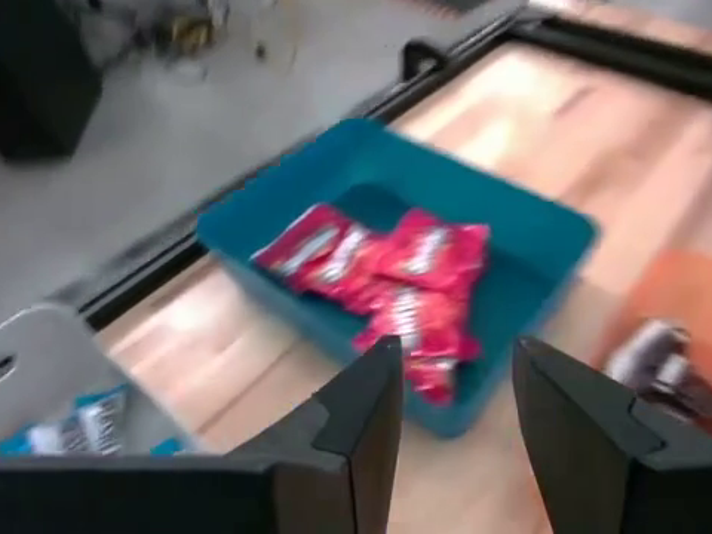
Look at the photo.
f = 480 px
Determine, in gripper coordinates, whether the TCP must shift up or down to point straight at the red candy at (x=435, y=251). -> down
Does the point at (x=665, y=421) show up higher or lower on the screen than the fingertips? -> lower
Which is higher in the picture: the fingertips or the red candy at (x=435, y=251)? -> the red candy at (x=435, y=251)
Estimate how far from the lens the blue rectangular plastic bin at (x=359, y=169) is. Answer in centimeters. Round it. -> 48 cm
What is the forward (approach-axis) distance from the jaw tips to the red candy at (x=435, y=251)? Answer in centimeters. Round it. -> 28 cm
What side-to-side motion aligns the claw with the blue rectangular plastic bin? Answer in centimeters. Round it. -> left: 7 cm
